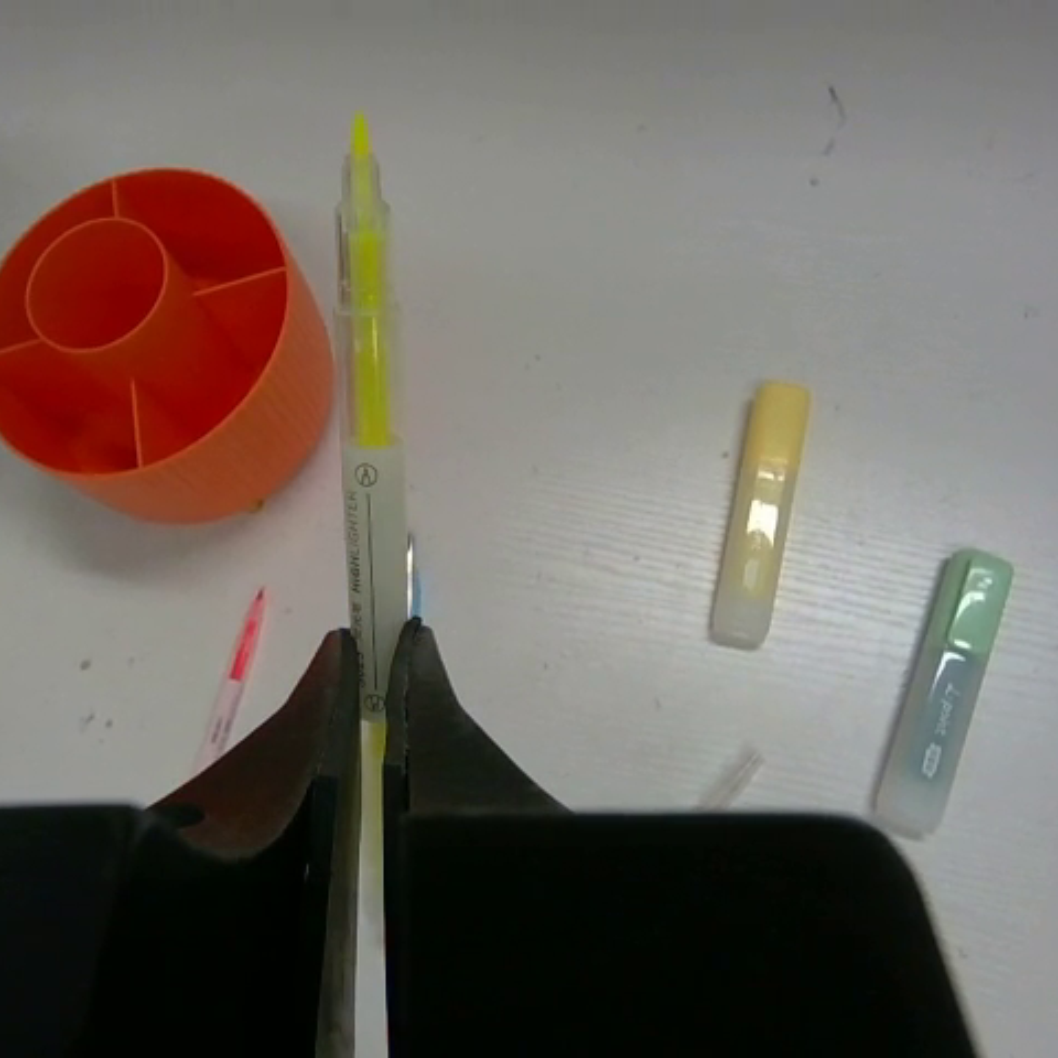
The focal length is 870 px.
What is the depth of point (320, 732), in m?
0.096
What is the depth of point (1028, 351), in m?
0.390
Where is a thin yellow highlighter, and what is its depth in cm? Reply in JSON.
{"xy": [752, 556], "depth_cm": 37.4}
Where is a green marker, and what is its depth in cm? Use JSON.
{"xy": [973, 594], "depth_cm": 35.5}
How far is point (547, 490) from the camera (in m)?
0.412
